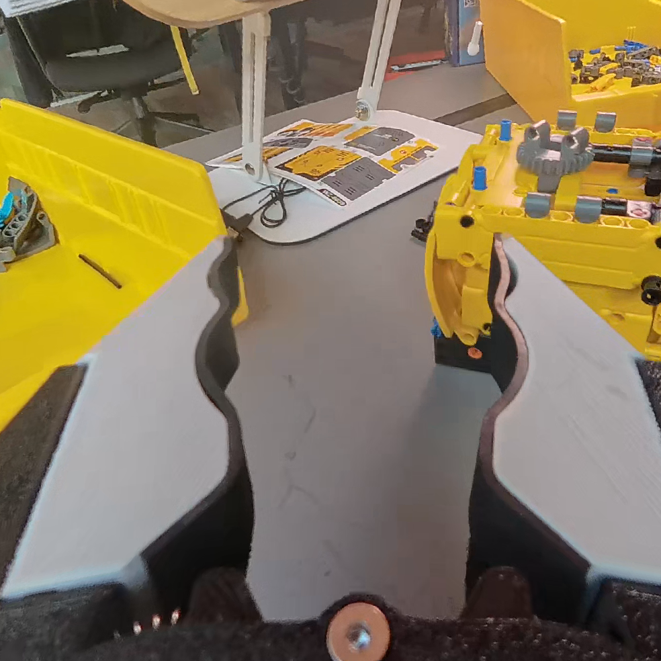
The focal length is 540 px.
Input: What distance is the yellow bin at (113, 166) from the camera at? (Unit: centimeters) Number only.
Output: 30.7
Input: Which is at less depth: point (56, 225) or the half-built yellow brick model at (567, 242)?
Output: half-built yellow brick model at (567, 242)
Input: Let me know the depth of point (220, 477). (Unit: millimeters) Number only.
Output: 75
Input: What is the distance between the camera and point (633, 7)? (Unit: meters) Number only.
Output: 0.569
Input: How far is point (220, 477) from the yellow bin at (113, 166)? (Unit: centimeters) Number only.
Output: 27.8
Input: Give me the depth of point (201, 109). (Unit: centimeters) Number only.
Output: 283.5
